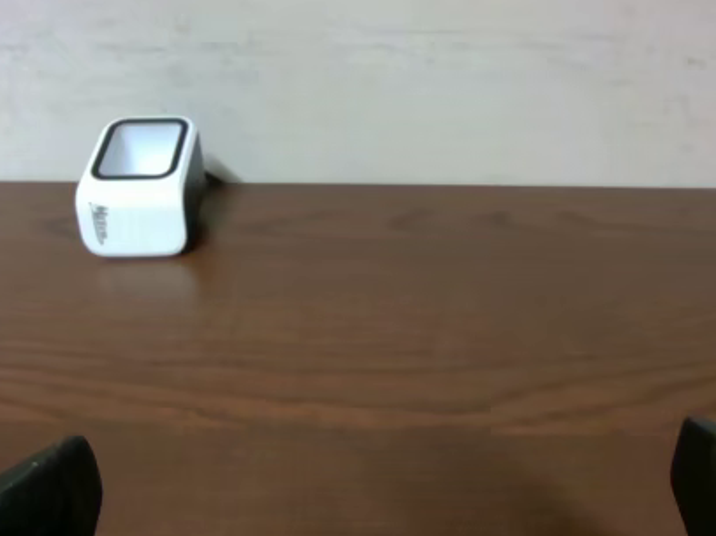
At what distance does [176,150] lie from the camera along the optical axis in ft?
1.622

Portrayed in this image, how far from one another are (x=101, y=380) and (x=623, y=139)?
52.5 cm

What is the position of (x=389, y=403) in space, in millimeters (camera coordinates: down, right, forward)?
(79, 19, 333)

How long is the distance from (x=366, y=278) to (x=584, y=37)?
31.5cm

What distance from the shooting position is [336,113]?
0.579 metres

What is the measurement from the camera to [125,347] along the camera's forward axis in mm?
383

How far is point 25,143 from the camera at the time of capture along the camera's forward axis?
0.616 meters

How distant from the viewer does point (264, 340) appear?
387 millimetres

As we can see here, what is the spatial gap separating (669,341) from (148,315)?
36.2 cm

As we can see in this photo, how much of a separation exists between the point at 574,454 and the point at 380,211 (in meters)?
0.316

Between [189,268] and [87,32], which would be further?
[87,32]

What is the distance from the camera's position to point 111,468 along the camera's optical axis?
298 millimetres

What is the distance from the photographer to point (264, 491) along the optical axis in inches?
11.15

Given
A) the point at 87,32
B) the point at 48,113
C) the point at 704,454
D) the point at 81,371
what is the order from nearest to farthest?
the point at 704,454 < the point at 81,371 < the point at 87,32 < the point at 48,113

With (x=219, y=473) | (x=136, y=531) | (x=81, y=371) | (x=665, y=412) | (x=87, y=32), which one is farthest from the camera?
(x=87, y=32)

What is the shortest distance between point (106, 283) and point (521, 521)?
1.149 feet

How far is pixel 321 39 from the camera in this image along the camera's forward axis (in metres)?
0.544

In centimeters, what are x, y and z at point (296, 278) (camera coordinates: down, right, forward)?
(0.8, -4.8, 45.4)

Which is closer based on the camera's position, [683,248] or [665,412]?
[665,412]

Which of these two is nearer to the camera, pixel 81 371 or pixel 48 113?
pixel 81 371

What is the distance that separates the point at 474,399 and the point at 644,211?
330mm

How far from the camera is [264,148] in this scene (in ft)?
1.978

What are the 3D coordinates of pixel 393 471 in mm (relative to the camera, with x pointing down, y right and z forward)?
(104, 18, 290)
